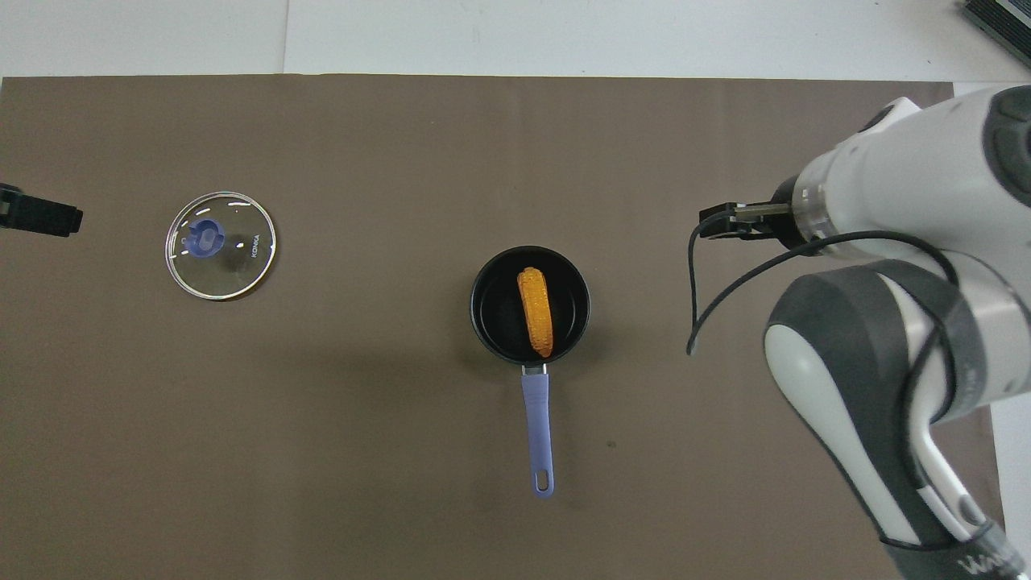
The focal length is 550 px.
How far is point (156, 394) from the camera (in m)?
0.849
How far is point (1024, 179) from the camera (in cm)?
26.6
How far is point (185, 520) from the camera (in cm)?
81.8
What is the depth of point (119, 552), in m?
0.815
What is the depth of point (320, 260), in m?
0.886
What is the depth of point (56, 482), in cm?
82.3
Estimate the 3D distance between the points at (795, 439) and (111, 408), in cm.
105.4
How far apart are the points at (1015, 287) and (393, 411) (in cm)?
74.4
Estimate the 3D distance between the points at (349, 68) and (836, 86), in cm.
82.1
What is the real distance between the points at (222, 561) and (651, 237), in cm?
81.2
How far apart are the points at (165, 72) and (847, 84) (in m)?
1.154
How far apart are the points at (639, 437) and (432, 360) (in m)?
0.343
